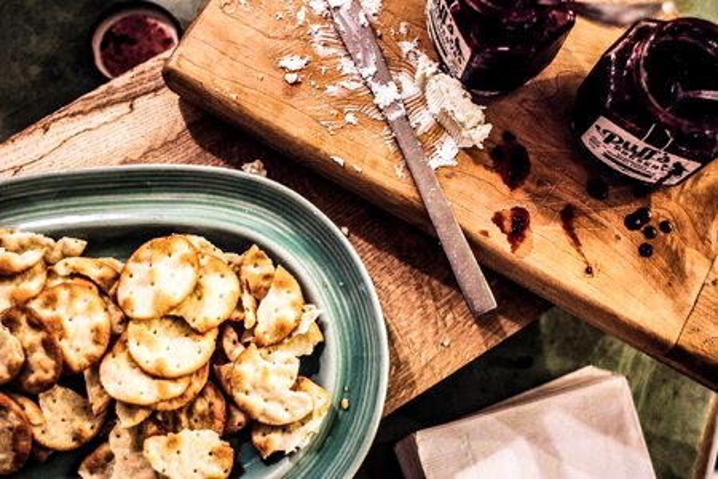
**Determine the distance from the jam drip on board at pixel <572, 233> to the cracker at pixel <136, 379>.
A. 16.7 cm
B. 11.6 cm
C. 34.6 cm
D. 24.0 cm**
D

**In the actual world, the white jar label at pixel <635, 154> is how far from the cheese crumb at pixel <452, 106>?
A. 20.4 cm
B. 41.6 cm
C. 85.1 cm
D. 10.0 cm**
D

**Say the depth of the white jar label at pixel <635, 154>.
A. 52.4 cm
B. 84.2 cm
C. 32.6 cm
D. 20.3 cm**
A

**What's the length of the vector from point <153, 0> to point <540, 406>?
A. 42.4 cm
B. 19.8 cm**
A

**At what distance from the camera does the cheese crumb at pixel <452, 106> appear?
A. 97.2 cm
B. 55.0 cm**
B

